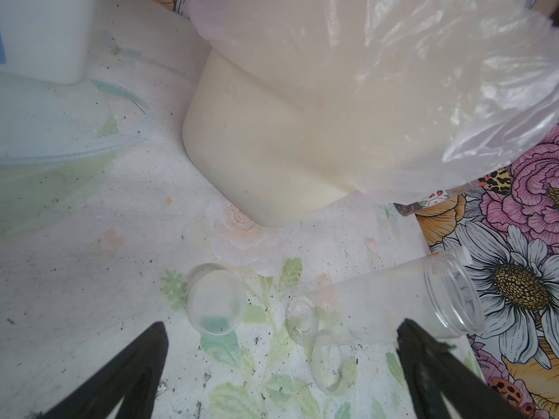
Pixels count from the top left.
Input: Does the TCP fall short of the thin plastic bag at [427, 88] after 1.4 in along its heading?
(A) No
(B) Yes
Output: B
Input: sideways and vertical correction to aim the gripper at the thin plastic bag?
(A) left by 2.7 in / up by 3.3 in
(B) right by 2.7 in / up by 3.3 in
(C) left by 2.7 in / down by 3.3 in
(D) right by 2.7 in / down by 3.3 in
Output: B
